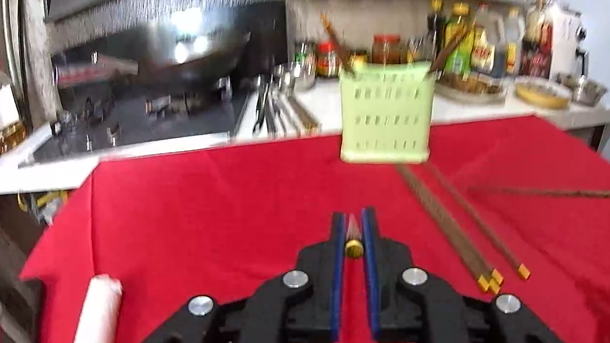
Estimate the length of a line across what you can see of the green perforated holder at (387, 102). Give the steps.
Physical size ≈ 13.2 cm
Opposite edges: (342, 112), (431, 112)
Apparent size = 431 - 342 = 89 px
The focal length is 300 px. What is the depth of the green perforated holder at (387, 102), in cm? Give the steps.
Distance from the camera = focal length · physical size / apparent size = 300 · 13.2 / 89 = 44.5 cm
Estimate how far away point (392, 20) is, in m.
0.91
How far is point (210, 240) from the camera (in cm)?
31.3
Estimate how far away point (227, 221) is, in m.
0.34
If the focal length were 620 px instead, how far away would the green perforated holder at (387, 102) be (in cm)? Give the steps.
Distance from the camera = focal length · physical size / apparent size = 620 · 13.2 / 89 = 92.0 cm
